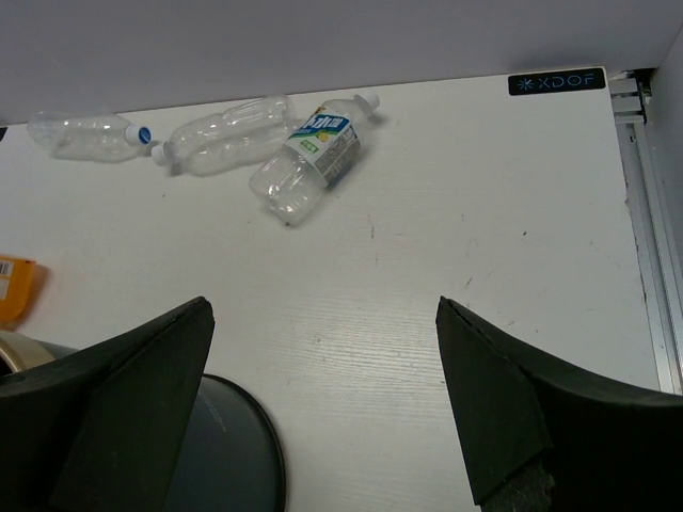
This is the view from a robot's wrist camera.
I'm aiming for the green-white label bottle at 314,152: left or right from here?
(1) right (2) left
(2)

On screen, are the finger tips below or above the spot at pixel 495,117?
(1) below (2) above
(1)

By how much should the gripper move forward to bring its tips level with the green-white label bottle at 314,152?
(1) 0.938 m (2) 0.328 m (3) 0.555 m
(2)

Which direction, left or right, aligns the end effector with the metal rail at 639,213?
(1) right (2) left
(1)

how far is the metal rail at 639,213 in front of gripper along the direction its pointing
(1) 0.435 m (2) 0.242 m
(2)

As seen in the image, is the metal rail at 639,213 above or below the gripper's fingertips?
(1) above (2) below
(1)

